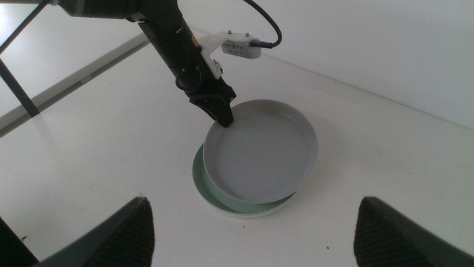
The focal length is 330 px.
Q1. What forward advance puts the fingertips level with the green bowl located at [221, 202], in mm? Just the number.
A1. 353

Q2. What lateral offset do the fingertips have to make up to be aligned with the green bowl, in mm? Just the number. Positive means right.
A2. -32

